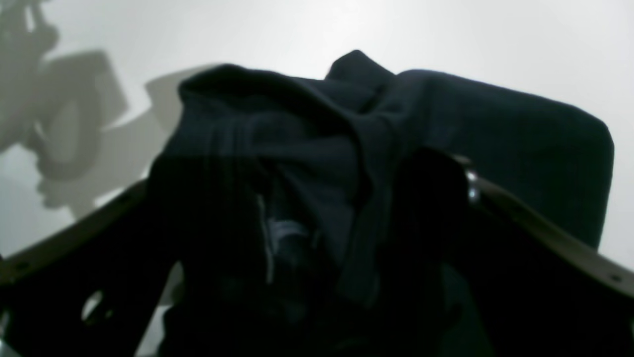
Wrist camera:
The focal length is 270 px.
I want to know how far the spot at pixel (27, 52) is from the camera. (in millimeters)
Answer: around 145 millimeters
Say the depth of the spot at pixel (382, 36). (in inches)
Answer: around 7.2 inches
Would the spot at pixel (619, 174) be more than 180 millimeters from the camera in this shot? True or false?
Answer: true
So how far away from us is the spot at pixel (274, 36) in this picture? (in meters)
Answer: around 0.169 meters
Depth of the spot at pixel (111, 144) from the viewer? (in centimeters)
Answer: around 15.7 centimeters
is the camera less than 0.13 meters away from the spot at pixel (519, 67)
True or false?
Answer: false
